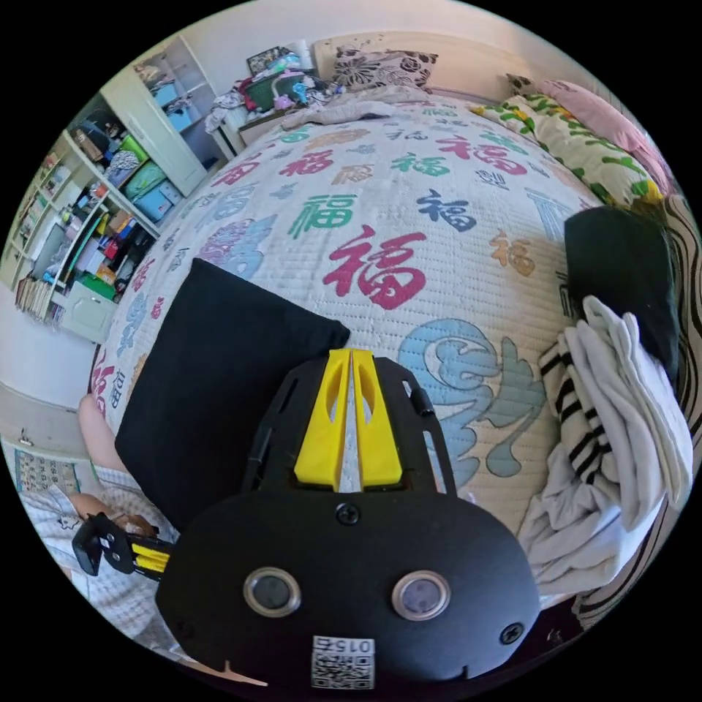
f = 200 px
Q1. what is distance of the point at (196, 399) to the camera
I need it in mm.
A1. ~218 mm

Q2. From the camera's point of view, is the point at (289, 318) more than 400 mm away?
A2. no

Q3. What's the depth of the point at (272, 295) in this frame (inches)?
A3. ~9.0 in

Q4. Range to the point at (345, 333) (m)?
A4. ~0.213 m

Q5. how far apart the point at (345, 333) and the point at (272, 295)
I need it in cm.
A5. ~10.1 cm

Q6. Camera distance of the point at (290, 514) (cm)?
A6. ~4.4 cm

